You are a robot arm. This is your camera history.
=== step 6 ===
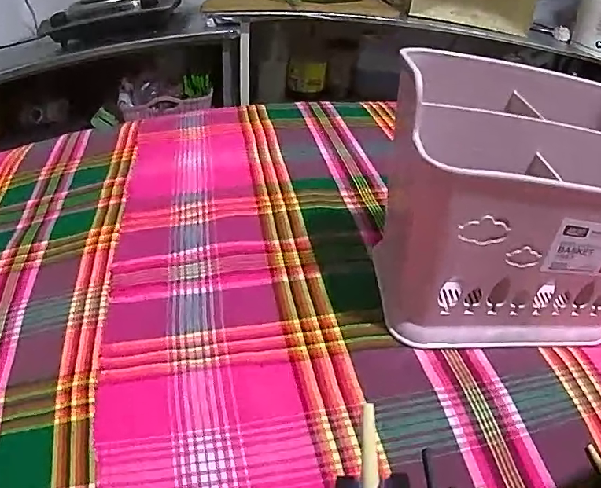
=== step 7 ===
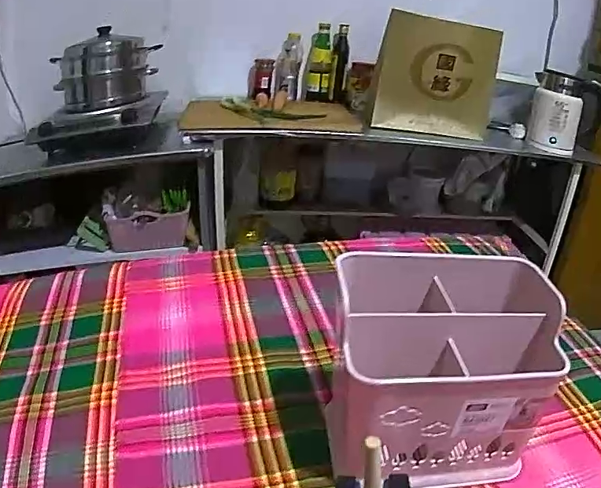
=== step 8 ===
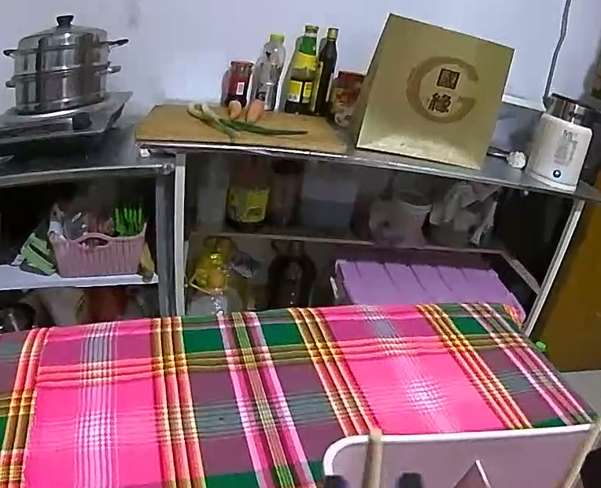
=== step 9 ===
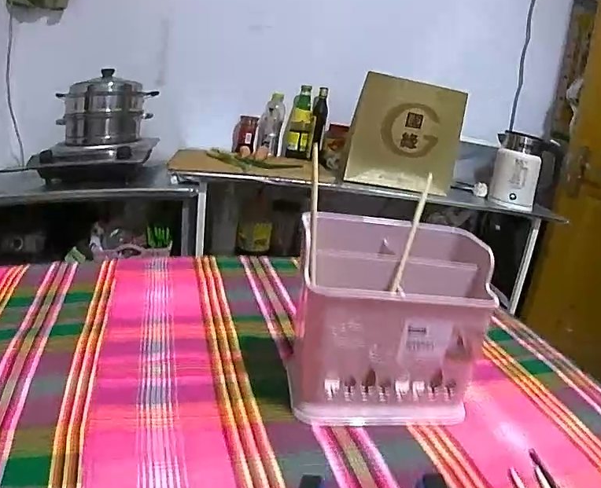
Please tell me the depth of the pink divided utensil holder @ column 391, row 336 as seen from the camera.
Roughly 338 millimeters.
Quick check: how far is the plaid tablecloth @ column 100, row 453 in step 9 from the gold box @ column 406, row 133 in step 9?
Roughly 1145 millimeters.
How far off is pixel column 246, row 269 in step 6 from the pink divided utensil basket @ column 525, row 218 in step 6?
Roughly 172 millimeters.
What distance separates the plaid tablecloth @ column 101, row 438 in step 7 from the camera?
Roughly 339 millimeters.
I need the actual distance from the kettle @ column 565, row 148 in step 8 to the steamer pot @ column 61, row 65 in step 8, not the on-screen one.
Roughly 1187 millimeters.
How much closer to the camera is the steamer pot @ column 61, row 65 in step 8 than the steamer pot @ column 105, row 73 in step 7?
181 millimeters.
